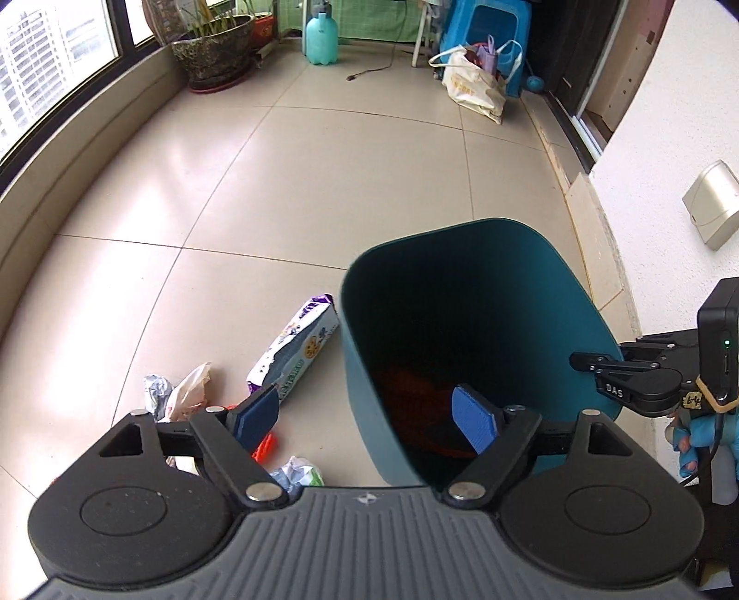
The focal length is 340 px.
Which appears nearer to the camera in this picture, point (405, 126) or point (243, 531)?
point (243, 531)

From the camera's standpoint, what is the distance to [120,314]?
52.7 centimetres

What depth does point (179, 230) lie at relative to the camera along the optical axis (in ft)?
2.078

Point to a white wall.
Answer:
(669, 138)

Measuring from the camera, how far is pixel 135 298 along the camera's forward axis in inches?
21.45

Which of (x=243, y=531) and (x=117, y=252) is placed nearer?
(x=243, y=531)

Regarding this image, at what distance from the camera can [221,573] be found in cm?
3.7

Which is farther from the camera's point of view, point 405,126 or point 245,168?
point 405,126

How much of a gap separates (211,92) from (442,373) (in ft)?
3.867

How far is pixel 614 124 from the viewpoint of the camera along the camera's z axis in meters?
0.965

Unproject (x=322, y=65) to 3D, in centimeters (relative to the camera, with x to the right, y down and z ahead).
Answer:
(-18.0, -92.8, 109.1)

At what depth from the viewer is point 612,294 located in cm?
55.3

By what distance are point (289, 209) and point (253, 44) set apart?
0.925 m

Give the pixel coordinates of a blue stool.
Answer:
(485, 33)

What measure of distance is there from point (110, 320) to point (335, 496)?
0.665m

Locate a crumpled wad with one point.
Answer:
[298, 475]

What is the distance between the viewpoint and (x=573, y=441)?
0.239 feet

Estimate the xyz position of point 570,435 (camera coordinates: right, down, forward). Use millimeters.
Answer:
(59, 38, 84)

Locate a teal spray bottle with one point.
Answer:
(320, 39)

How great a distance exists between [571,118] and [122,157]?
4.792 ft

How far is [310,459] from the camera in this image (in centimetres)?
44.4

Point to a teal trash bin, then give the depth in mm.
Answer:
(467, 258), 334 mm

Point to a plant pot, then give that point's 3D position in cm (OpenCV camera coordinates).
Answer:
(214, 50), at (-51.4, -84.8, 82.6)
